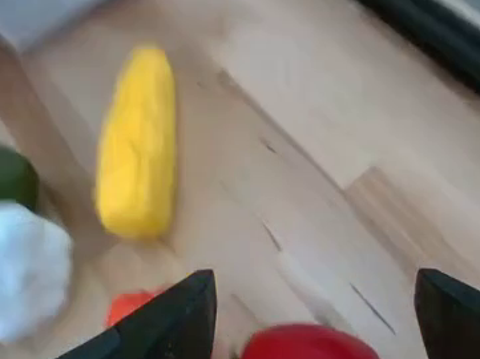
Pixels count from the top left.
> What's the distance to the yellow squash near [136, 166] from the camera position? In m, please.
Looks like 0.212 m.
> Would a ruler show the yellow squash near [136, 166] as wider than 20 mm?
Yes
